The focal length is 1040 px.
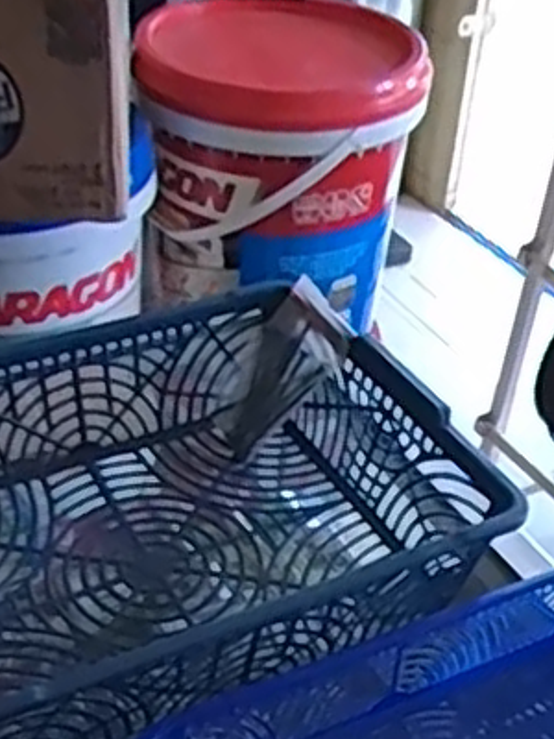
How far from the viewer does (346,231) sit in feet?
4.022

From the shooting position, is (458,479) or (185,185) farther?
(185,185)

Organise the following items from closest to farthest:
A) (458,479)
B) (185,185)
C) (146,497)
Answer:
(458,479), (146,497), (185,185)

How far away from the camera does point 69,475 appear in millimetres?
611

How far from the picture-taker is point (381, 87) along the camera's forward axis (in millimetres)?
1142

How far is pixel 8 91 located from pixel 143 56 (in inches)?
13.15

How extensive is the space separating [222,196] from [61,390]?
599 millimetres

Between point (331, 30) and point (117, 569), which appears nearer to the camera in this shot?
point (117, 569)

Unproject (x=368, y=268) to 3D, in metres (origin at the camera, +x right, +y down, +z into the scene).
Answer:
(0.109, -0.117, 1.292)

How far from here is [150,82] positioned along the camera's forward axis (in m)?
1.150

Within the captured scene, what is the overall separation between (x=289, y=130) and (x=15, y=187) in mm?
344

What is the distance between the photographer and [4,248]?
0.962 meters

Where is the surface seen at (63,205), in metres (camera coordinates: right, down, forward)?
(-0.178, -0.133, 0.894)

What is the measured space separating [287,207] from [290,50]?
18.2 centimetres

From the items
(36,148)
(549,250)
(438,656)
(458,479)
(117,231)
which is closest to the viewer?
(438,656)

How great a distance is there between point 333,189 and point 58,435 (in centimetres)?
62.5

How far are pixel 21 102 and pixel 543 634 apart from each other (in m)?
0.572

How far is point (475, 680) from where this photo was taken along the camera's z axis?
0.493 metres

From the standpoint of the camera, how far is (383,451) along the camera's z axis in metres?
0.579

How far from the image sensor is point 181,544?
0.555m

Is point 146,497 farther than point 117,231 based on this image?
No

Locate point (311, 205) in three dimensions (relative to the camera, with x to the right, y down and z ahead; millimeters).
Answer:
(36, -170, 1155)

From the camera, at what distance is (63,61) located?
2.720 feet
